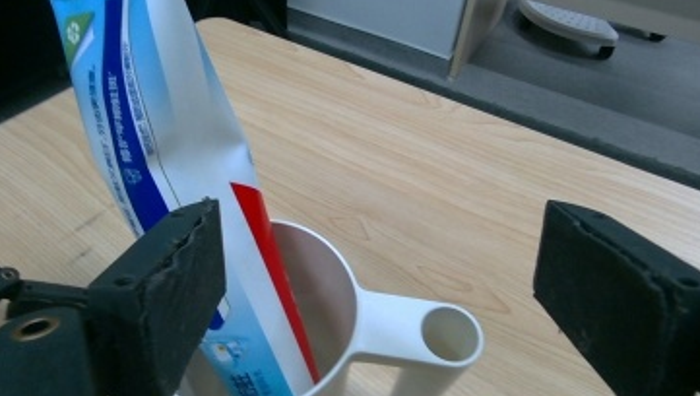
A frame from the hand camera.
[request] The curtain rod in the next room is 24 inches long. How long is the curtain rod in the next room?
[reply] 24 inches
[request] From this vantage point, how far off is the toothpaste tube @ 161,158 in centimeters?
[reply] 12.2 centimetres
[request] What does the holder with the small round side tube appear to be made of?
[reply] It seems to be made of smooth plastic.
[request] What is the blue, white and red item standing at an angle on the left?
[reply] Looks like a toothpaste tube
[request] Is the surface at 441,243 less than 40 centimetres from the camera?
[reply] yes
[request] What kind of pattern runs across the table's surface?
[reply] Light wood grain
